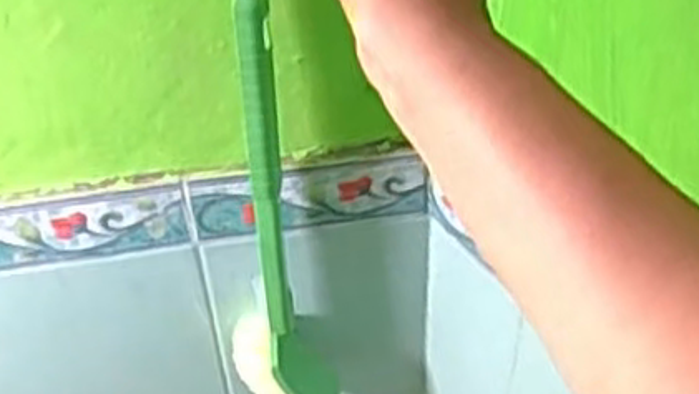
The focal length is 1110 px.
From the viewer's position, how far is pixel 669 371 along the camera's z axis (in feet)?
1.037

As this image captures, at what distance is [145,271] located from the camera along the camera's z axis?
0.852 m

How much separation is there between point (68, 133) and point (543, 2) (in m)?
0.329

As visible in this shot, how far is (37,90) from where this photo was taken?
72.2cm

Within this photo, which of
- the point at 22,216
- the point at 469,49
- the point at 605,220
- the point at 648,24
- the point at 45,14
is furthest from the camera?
the point at 22,216

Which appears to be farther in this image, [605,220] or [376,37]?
[376,37]

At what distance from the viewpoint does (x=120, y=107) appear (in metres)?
0.741

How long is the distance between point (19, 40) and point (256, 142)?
158mm

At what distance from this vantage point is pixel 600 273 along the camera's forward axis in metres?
0.334

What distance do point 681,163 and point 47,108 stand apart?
40.4 cm

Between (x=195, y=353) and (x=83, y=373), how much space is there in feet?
0.312

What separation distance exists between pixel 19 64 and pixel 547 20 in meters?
0.328

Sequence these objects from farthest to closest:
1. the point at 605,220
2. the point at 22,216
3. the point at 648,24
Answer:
the point at 22,216
the point at 648,24
the point at 605,220

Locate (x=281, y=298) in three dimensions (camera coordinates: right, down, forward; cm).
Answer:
(-5.1, 7.7, 84.8)

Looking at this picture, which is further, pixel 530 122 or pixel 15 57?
pixel 15 57

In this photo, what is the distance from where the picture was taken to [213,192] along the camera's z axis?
0.802m

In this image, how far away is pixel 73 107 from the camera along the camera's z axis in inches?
28.95

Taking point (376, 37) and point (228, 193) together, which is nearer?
point (376, 37)

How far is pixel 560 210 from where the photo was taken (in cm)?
34.5

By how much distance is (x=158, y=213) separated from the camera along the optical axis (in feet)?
2.659

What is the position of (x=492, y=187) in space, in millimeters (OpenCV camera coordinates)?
(48, -3, 371)

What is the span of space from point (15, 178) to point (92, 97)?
3.77 inches

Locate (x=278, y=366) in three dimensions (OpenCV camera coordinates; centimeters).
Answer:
(-5.6, 13.4, 88.5)
